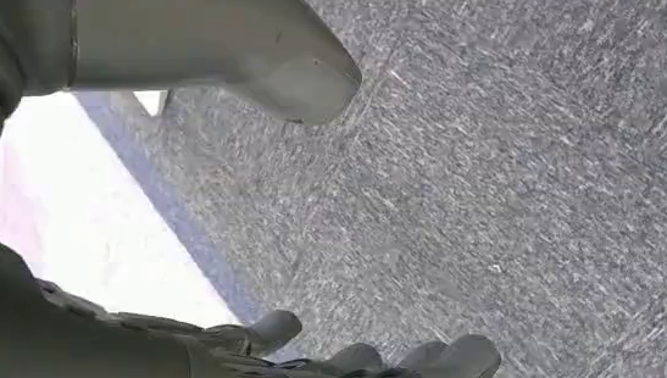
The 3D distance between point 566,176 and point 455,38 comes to 10.5 in.
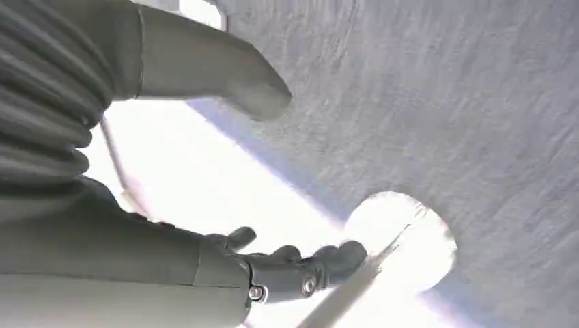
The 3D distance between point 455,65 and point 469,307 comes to 25.7 in.
